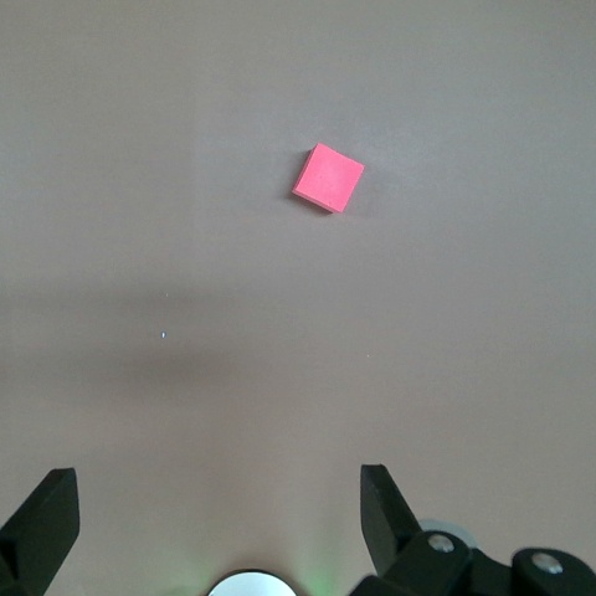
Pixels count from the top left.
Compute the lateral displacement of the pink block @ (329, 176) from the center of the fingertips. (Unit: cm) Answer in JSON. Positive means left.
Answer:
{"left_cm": -10.5}
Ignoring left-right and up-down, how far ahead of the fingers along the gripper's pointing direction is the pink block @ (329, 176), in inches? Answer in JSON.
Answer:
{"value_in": 16.1}
